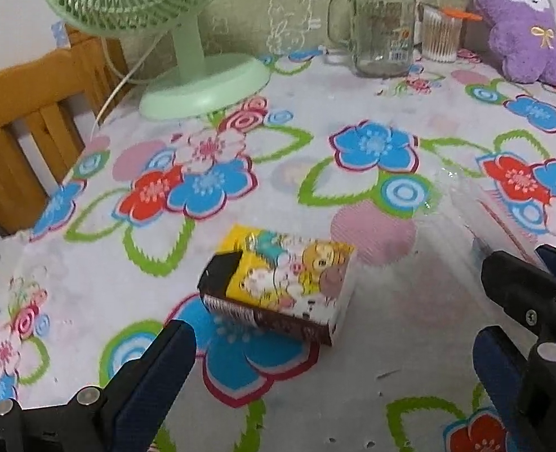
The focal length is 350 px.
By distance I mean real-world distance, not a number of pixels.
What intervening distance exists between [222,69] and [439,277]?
0.359 metres

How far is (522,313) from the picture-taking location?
0.080m

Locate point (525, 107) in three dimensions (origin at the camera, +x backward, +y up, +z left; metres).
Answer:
(-0.305, 0.138, -0.277)

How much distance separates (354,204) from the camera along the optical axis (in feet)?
0.756

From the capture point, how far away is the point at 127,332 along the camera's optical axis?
185mm

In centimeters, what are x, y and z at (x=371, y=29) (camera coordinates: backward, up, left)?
(-33.6, 22.3, -9.8)

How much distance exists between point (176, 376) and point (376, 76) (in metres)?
0.390

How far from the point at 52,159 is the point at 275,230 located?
0.570 meters

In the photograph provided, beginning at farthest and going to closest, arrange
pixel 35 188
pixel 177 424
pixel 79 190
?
pixel 35 188 → pixel 79 190 → pixel 177 424

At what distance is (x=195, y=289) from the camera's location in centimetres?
20.0

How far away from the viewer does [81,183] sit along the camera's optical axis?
30.9 centimetres

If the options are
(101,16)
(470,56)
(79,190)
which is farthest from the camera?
(470,56)

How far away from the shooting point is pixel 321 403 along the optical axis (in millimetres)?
143

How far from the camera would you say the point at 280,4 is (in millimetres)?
436

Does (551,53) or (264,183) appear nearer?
(264,183)

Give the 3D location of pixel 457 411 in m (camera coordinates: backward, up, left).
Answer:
(-0.126, -0.086, -0.078)

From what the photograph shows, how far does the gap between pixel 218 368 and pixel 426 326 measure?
10.7cm

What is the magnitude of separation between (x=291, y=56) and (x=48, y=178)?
0.546 meters

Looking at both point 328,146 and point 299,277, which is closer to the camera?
point 299,277

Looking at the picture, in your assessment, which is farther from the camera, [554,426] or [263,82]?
[263,82]

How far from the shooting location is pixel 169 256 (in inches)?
8.75

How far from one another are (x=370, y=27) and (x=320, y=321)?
33.4 cm

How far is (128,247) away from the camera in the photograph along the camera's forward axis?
234mm
